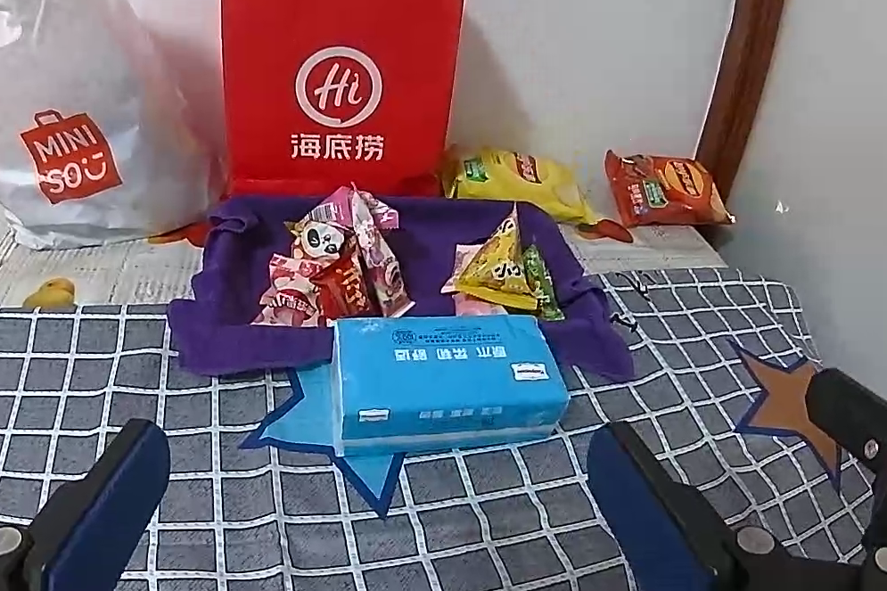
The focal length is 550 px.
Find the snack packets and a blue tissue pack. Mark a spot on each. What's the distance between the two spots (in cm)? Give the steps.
Snack packets: pixel (340, 271), depth ~ 43.0 cm
Blue tissue pack: pixel (447, 378), depth ~ 35.2 cm
Offset in the image plane ~ 10.2 cm
Depth offset = 43.0 - 35.2 = 7.8 cm
Distance = sqrt(offset in the image plane**2 + depth offset**2) = sqrt(10.2**2 + 7.8**2) = 12.8 cm
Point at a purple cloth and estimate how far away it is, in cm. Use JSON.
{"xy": [228, 342], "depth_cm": 39.4}
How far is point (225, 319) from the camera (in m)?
0.410
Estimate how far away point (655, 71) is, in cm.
66.2
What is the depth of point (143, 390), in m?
0.386
